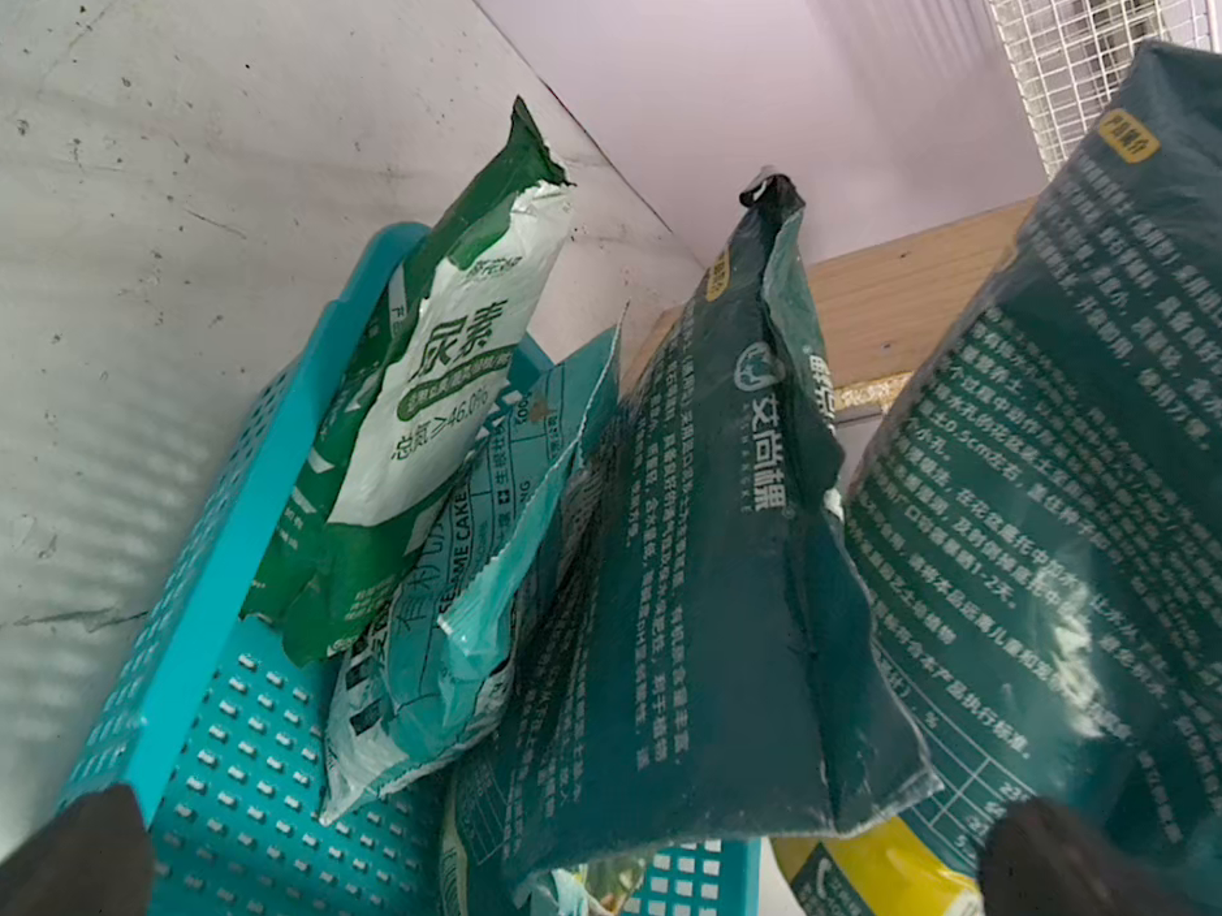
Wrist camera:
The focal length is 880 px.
In the real world, how long is the bag seen at (422, 377)? Answer: About 20.9cm, I think.
What does the bag seen at (422, 377) measure across? Answer: Maybe 5.2cm.
